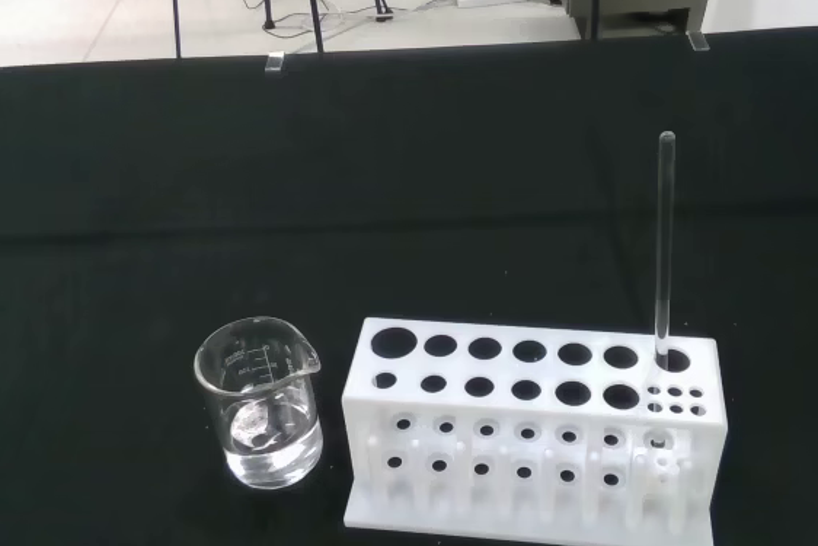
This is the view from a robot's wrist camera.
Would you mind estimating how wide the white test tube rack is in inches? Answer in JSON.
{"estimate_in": 5.2}
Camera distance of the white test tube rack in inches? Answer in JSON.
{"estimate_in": 21.5}
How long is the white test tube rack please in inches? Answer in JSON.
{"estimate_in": 8.9}
